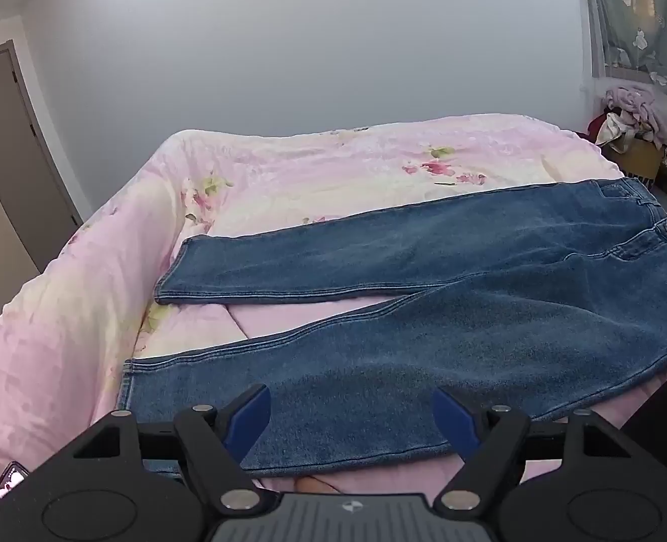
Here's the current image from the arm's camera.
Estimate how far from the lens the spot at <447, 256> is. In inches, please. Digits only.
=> 21.4
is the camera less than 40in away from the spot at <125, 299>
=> yes
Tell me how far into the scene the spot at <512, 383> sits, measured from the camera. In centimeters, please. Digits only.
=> 34.8
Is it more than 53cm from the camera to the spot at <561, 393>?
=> no
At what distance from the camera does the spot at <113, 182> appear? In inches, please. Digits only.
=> 109.6
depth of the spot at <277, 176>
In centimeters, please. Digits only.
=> 94.8
